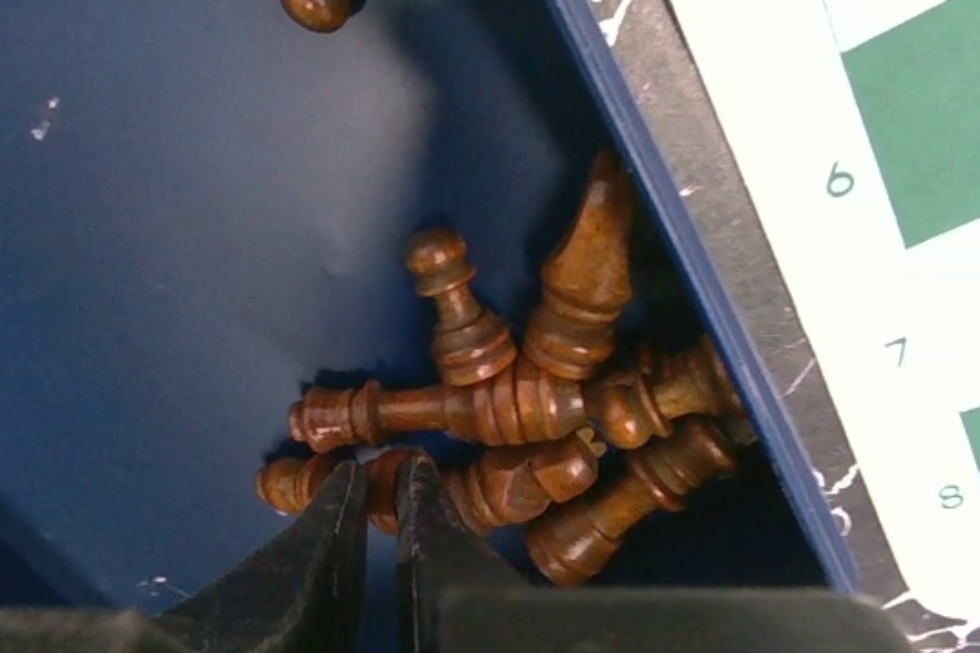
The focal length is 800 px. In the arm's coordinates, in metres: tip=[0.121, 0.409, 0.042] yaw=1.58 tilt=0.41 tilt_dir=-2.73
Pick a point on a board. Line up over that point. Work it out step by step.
Board: pixel (953, 79)
Going straight down, the gripper lands at: (395, 441)
Error right in the picture ~ 0.088 m
Error up in the picture ~ 0.071 m
Picture right, in the arm's axes = (cos(yaw), sin(yaw)) = (cos(1.58), sin(1.58)) = (-0.009, 1.000)
Picture up, in the arm's axes = (-sin(yaw), cos(yaw)) = (-1.000, -0.009)
Move = error right * picture right + error up * picture up = 0.088 * (-0.009, 1.000) + 0.071 * (-1.000, -0.009) = (-0.072, 0.087) m
Target = tip + move = (0.121, 0.409) + (-0.072, 0.087) = (0.049, 0.496) m
Distance to move = sqrt((-0.072)**2 + 0.087**2) = 0.113 m
Lined up to begin with (within 0.02 m)? 0.113 >= 0.02, so no
